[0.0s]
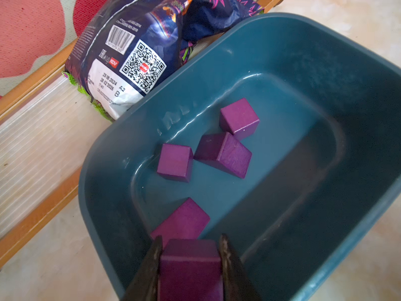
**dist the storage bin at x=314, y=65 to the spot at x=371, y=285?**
18.3 cm

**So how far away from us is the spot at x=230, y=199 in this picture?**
17.3 cm

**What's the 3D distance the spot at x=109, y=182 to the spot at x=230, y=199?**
11.7 cm

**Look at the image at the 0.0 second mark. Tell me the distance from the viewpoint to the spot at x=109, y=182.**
14.9 cm

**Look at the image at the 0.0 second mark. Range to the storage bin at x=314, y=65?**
17.0 cm

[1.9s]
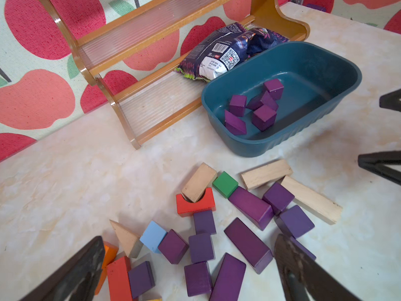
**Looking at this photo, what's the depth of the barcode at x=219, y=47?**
35.7 cm

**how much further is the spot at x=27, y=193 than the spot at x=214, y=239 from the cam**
8.5 cm

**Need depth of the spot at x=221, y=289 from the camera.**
21.0 cm

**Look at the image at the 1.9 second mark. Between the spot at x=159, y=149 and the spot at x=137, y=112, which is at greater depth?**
the spot at x=137, y=112

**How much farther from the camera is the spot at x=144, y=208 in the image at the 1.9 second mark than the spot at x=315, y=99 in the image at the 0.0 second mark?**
10.0 cm

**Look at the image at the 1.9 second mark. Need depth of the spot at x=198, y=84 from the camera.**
43.3 cm

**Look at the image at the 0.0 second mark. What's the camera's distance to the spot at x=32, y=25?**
23.0 cm

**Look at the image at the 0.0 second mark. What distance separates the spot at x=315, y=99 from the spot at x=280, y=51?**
6.0 cm

